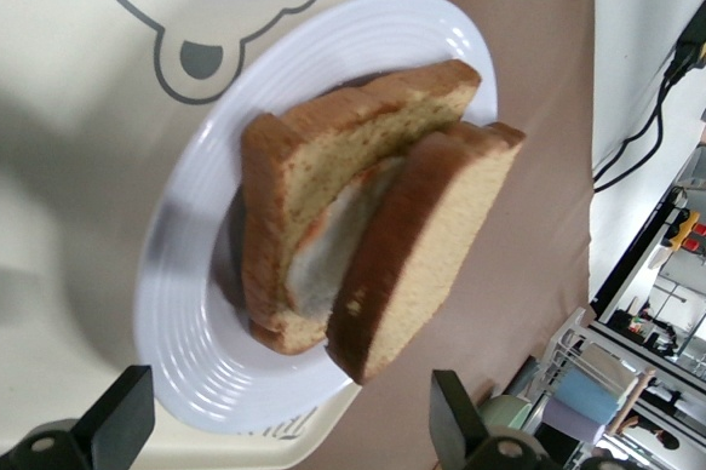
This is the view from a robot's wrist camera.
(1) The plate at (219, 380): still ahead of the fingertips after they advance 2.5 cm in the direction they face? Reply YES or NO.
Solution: YES
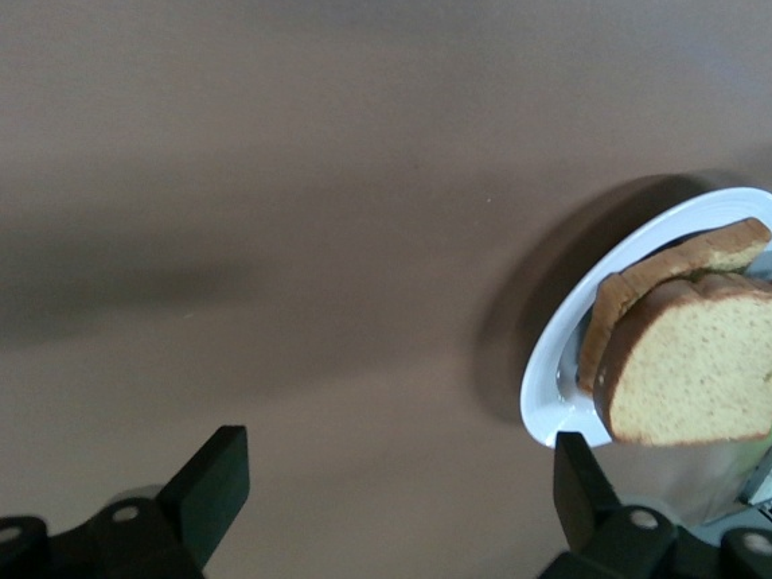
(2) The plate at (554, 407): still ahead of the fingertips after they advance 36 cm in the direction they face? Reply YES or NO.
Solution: NO
